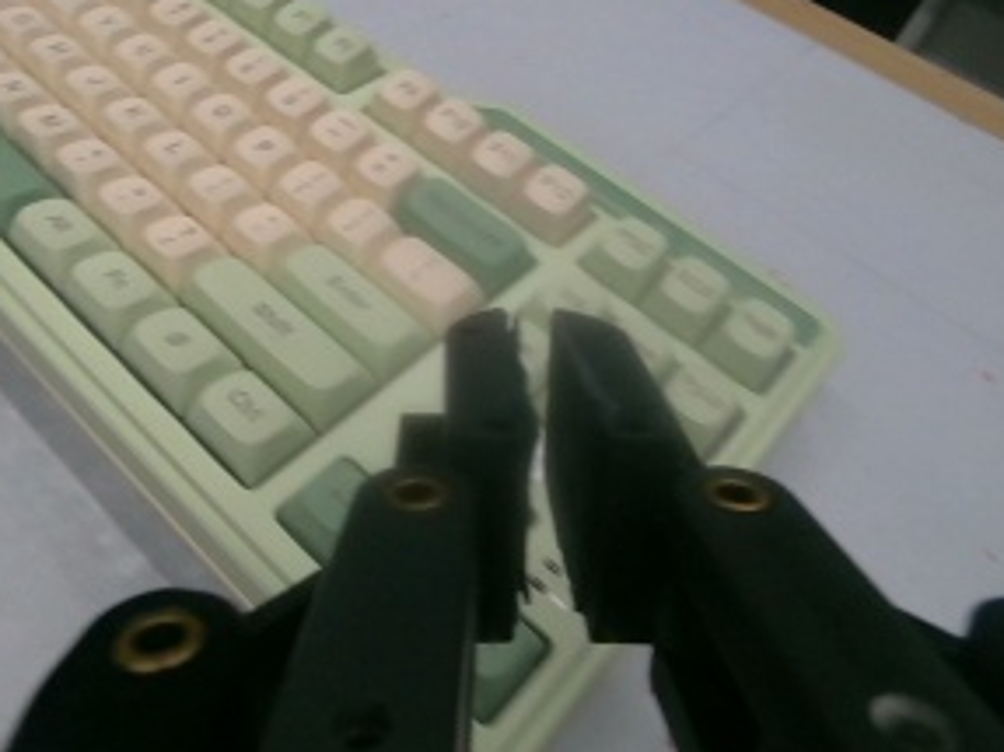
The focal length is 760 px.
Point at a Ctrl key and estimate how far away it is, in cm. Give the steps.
Pixel: (243, 421)
Endpoints: (208, 386), (282, 460)
Size in pixels = √((282 − 208)² + (460 − 386)²) = 105 px
Actual size ≈ 2.2 cm
Depth = focal length × actual size ÷ size in pixels = 760 × 2.2 ÷ 105 = 15.9 cm
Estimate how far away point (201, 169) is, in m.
0.203
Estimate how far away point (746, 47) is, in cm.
36.8
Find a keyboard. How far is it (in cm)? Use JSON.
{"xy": [218, 204], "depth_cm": 19.4}
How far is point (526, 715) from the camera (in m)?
0.137
